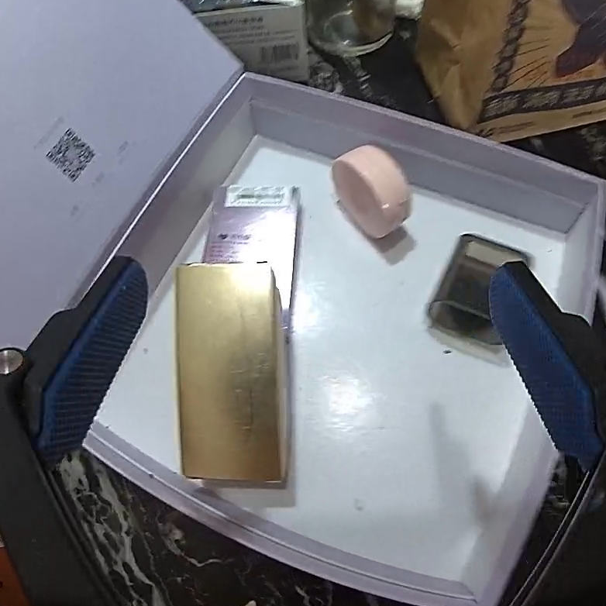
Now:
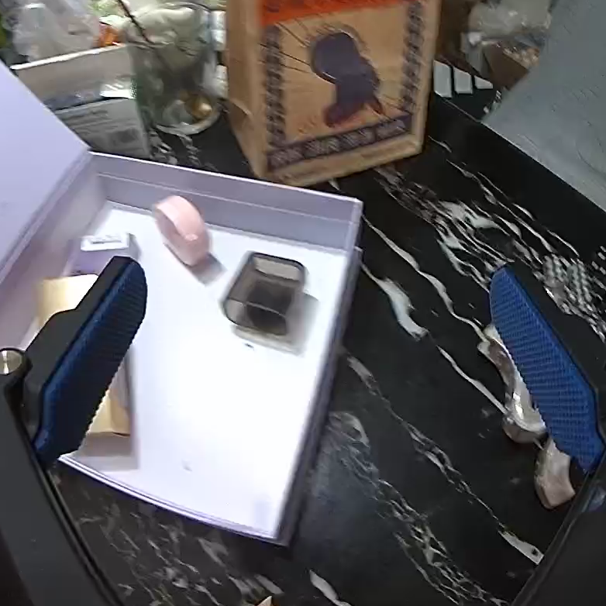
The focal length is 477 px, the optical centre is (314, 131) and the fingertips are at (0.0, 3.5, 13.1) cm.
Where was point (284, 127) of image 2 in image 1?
[510, 70]
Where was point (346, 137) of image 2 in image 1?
[566, 90]
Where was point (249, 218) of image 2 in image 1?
[454, 181]
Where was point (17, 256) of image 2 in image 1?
[140, 217]
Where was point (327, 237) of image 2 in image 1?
[554, 219]
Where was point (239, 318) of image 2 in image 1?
[439, 315]
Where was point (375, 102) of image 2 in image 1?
out of view
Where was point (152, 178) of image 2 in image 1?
[327, 115]
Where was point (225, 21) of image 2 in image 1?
out of view
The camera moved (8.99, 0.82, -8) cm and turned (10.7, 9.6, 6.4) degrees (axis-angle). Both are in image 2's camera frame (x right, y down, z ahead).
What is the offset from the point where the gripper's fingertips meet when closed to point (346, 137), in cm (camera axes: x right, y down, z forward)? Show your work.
In image 1: (566, 90)
Lens distortion: too large to triangulate
Depth by eye ≈ 38.5 cm
Right of the camera = (x − centre x) × depth / focal length = (346 − 314) × 38.5 / 477 = 2.6 cm
Down from the camera = (y − centre y) × depth / focal length = (137 − 131) × 38.5 / 477 = 0.5 cm
From the fingertips = (right, down, depth) − fingertips = (2.6, 0.5, 38.5) − (0.0, 3.5, 13.1) = (2.6, -3.0, 25.4) cm
Would closing now pinch that exact spot? no
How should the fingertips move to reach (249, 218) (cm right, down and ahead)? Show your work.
In image 1: (454, 181)
Lens distortion: small
Without the rotation = (454, 181) rotated by (-10.7, -9.6, -6.4) degrees = (383, 259)
Disparity in x = 383 − 249 = 134 px
Pixels from centre = 383 − 314 = 69 px
Depth = (focal length × move right − pixels from centre × move ahead) / disparity = (477 × 8.99 − 69 × (-8)) / 134 = (4288.23 − (-552)) / 134 = 4840.23 / 134 = 36.1 cm
Right of the camera = (x − centre x) × depth / focal length = (249 − 314) × 36.1 / 477 = -4.9 cm
Down from the camera = (y − centre y) × depth / focal length = (218 − 131) × 36.1 / 477 = 6.6 cm
From the fingertips = (right, down, depth) − fingertips = (-4.9, 6.6, 36.1) − (0.0, 3.5, 13.1) = (-4.9, 3.1, 23.0) cm
Would closing now pinch that exact spot? no
